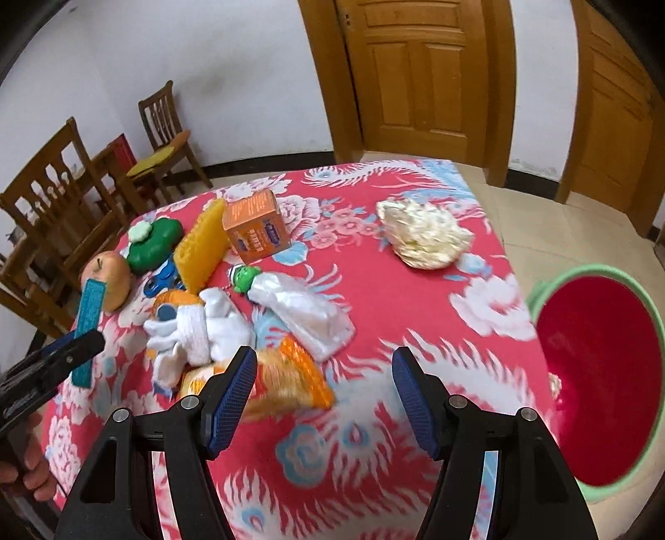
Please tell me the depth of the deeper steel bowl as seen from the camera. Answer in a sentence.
I can't answer that: there isn't a deeper steel bowl in the photo.

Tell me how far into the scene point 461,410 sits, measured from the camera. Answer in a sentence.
In this image, the depth of point 461,410 is roughly 6.8 centimeters.

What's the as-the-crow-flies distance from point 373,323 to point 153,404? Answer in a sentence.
Point 153,404 lies at a distance from point 373,323 of about 18.9 centimeters.

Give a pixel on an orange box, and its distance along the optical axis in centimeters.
256,229, 21.0 centimeters

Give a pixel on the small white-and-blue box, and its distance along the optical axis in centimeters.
I can't tell, because I don't see any small white-and-blue box.

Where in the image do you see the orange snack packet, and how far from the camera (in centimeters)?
291,374, 14.3 centimeters

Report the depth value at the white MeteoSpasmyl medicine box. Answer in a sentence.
I can't see the white MeteoSpasmyl medicine box here.

